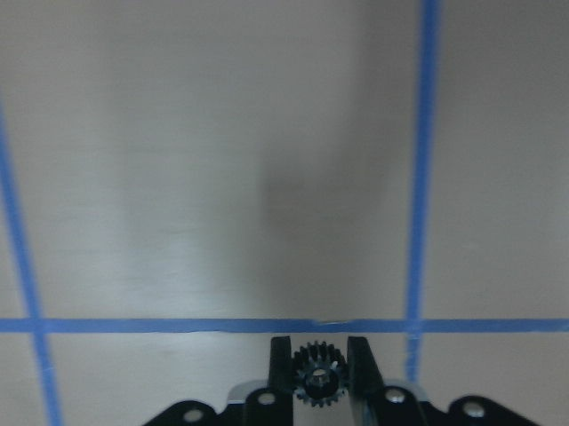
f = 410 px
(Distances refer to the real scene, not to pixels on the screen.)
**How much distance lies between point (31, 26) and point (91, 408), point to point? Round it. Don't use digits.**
twenty-four centimetres

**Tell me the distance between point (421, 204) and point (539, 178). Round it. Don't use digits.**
seven centimetres

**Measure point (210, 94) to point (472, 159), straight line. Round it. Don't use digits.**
sixteen centimetres

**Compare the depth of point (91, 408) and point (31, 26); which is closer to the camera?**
point (31, 26)

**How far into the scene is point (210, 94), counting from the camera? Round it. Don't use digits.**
twenty-three centimetres

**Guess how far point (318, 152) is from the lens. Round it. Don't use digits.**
twenty-four centimetres

